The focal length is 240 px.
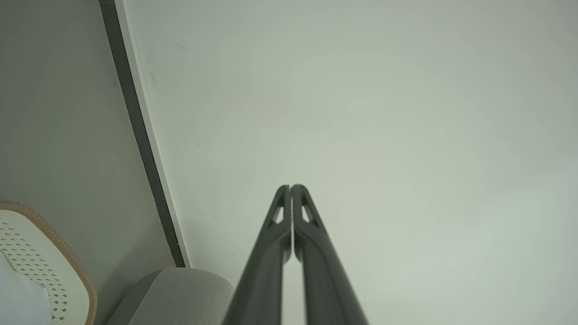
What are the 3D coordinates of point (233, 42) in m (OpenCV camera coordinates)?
(-0.143, -0.313, 0.617)

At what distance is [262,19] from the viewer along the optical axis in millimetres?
594

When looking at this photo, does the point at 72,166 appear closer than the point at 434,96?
Yes

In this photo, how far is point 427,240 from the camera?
88.5cm

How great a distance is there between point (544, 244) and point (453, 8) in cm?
98.7

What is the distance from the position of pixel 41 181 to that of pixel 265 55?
57.5 centimetres

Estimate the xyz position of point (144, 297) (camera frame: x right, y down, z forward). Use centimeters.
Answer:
(-39.0, 36.6, 59.8)

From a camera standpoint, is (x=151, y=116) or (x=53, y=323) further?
(x=151, y=116)

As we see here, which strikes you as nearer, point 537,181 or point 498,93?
point 498,93

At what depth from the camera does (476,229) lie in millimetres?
856

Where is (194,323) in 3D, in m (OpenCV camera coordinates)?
(-0.234, 0.400, 0.549)

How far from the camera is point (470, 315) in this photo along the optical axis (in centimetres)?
108.6

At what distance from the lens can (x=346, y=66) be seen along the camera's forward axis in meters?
0.637

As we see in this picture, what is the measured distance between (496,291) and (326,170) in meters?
1.027

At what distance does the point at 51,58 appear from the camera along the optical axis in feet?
1.498

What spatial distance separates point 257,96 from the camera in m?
0.675

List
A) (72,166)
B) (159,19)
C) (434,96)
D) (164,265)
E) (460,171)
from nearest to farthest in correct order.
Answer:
(72,166)
(159,19)
(434,96)
(460,171)
(164,265)

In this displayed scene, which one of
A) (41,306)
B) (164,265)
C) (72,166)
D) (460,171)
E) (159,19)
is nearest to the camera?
(41,306)

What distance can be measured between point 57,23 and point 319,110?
0.633m

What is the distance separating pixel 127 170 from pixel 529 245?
1493 mm

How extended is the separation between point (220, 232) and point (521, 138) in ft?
3.484

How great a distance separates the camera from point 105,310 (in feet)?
1.943

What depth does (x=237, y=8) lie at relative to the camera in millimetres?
585
